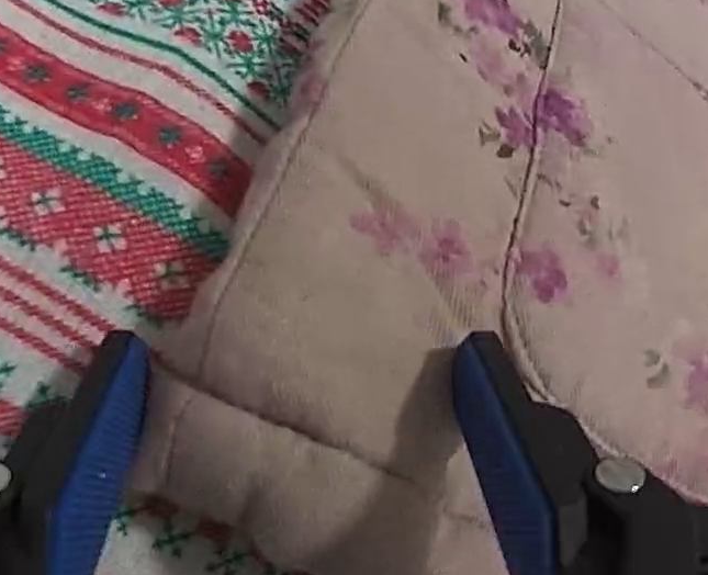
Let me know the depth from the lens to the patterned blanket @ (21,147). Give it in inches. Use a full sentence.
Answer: The distance between the lens and the patterned blanket @ (21,147) is 4.8 in.
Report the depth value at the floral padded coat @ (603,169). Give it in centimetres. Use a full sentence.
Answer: Along the camera's viewing axis, the floral padded coat @ (603,169) is 16.1 cm out.
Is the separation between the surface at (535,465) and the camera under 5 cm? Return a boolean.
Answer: false
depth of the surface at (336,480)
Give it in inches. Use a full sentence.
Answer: From the viewpoint of this photo, the surface at (336,480) is 4.3 in away.
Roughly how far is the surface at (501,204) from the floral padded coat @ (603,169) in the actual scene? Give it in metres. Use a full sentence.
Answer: A straight line from the surface at (501,204) to the floral padded coat @ (603,169) would be 0.040 m long.
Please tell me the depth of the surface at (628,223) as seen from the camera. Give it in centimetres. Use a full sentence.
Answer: The distance between the lens and the surface at (628,223) is 15.8 cm.
